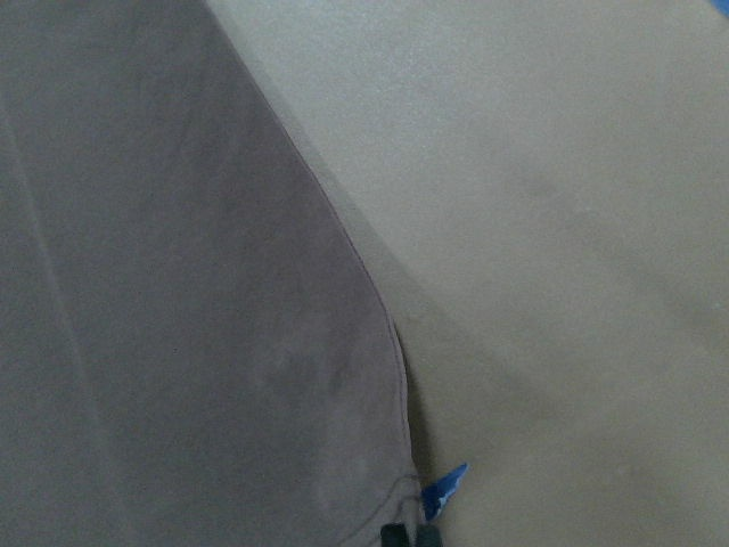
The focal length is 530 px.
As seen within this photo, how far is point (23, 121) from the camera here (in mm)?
259

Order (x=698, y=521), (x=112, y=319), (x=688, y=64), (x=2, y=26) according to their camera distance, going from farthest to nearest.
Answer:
1. (x=2, y=26)
2. (x=112, y=319)
3. (x=688, y=64)
4. (x=698, y=521)

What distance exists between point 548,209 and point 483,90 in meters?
0.055

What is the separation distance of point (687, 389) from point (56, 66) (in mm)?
310

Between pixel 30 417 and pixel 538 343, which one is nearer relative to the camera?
pixel 538 343

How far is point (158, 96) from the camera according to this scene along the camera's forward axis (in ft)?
0.802

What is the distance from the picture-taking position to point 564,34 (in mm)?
208

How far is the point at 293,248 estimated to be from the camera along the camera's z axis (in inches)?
8.53

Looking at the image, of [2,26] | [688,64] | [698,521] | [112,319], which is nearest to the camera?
[698,521]

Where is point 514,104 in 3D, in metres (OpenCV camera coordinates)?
(0.058, -0.066, 0.207)

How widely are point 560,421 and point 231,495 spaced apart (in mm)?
127

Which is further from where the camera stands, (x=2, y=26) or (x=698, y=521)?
(x=2, y=26)

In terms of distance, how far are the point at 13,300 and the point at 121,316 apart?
0.191 ft

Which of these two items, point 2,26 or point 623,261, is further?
point 2,26

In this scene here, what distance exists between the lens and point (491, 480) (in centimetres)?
18.6

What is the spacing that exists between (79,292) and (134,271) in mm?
29

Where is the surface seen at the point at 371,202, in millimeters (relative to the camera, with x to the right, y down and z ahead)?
(2, -28, 213)

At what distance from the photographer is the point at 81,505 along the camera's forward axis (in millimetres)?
217

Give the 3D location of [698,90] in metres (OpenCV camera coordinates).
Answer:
(0.123, -0.067, 0.193)

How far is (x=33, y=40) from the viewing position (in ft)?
0.876

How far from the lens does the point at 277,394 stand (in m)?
0.208

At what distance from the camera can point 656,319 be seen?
183 mm

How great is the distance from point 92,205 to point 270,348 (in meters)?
0.110
